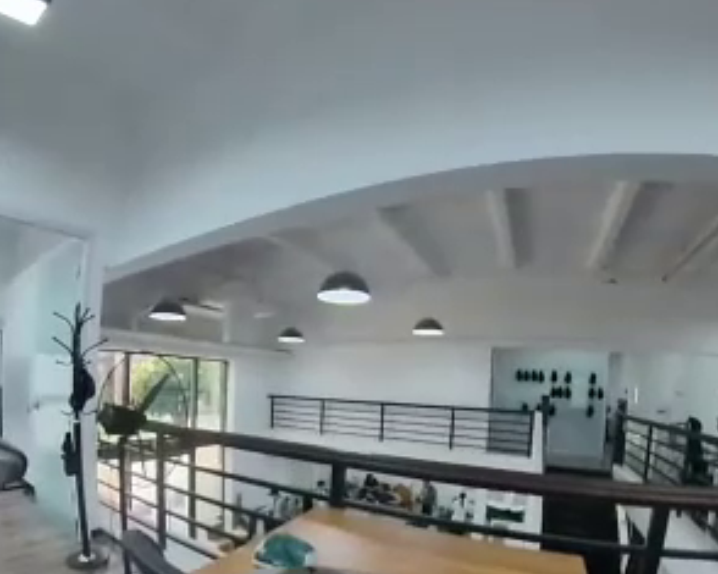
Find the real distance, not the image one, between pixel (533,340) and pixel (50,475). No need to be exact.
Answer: Roughly 6.45 meters.
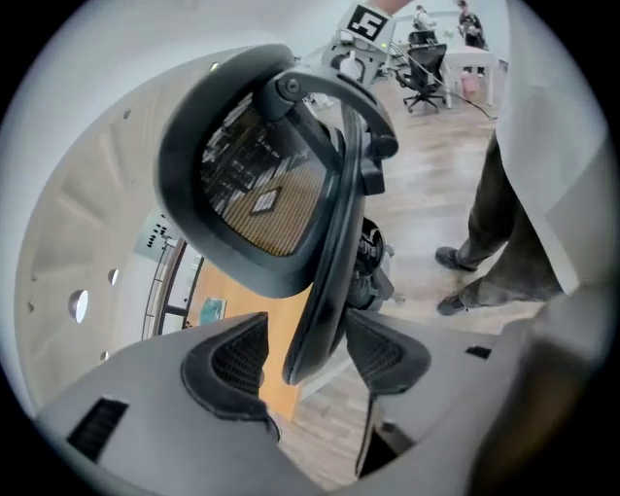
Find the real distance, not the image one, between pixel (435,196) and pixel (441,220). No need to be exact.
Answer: Roughly 0.22 meters.
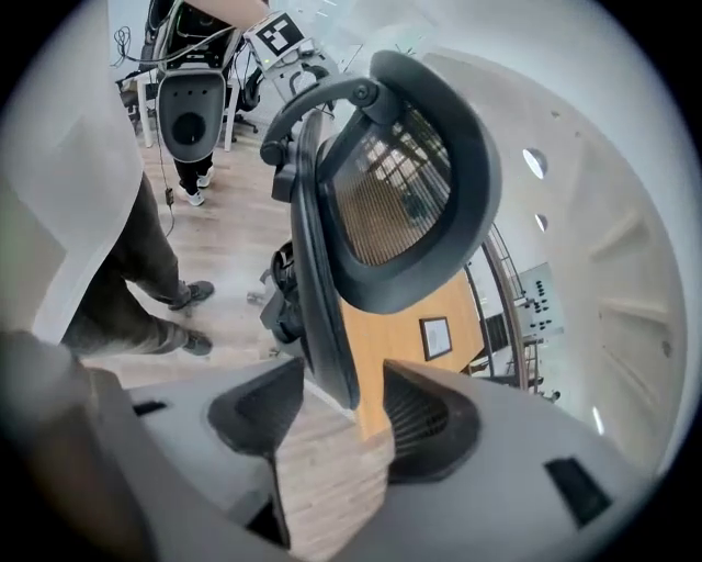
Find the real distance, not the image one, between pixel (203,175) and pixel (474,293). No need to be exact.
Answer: Roughly 2.32 meters.
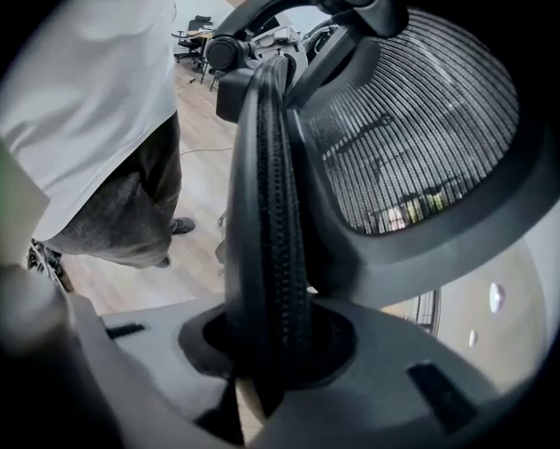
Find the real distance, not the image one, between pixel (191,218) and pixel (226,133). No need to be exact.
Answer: Roughly 1.05 meters.
